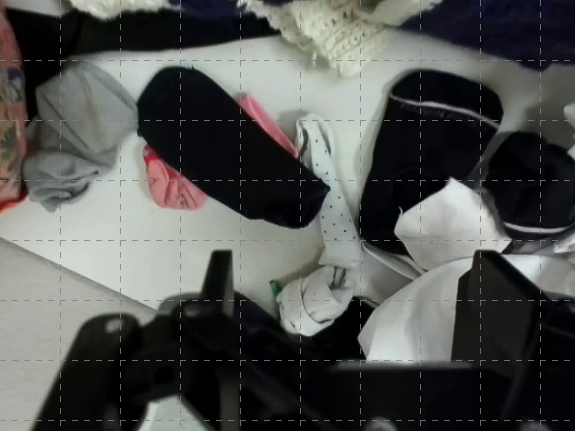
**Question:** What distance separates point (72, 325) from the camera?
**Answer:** about 43.9 cm

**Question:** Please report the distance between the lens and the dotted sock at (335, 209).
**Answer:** about 38.5 cm

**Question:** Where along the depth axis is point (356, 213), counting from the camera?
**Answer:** about 40.7 cm

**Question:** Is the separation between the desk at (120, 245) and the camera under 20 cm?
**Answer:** no

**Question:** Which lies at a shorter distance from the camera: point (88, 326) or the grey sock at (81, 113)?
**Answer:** point (88, 326)

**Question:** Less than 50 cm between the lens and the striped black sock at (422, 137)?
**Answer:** yes

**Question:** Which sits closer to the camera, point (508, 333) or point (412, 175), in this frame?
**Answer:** point (508, 333)

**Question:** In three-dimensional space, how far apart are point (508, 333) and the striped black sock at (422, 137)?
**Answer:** about 24.1 cm

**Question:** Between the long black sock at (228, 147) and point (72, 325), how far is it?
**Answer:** about 25.5 cm

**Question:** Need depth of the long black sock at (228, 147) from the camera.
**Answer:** about 35.5 cm

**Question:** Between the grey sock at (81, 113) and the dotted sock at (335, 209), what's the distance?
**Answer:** about 22.0 cm

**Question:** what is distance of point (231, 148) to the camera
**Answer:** about 35.4 cm

